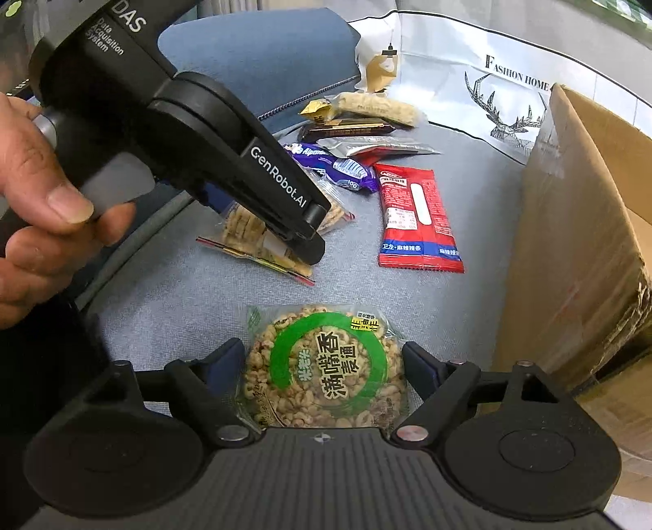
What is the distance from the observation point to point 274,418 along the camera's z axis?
108 mm

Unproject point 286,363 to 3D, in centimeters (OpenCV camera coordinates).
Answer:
(-1.5, 3.5, 11.6)

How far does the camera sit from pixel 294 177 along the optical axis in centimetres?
12.2

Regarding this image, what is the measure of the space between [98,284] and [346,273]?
209mm

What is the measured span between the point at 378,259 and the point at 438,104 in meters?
0.394

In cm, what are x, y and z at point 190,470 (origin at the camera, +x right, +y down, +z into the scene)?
(-2.4, 3.6, 4.3)

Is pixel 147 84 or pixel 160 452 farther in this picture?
pixel 147 84

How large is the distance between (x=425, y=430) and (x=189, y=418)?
0.185 ft

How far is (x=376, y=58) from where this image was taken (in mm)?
423

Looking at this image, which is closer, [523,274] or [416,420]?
[416,420]

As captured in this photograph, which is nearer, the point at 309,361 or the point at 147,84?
the point at 147,84

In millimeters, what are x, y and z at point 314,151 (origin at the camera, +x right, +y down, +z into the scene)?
(-9, -118, 276)

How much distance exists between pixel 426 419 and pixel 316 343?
63 millimetres

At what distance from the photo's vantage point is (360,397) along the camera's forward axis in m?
0.111

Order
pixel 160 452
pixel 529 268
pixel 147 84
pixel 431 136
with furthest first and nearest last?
pixel 431 136
pixel 529 268
pixel 147 84
pixel 160 452

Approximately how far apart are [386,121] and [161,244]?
31.8 centimetres

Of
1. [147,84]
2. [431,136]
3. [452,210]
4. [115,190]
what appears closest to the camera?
[147,84]

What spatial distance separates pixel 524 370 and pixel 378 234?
175mm

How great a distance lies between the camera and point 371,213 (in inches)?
10.11

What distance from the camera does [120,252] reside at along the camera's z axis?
8.81 inches

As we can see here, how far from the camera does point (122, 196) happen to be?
107mm

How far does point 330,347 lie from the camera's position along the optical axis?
11.9cm

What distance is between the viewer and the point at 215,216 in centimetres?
25.9
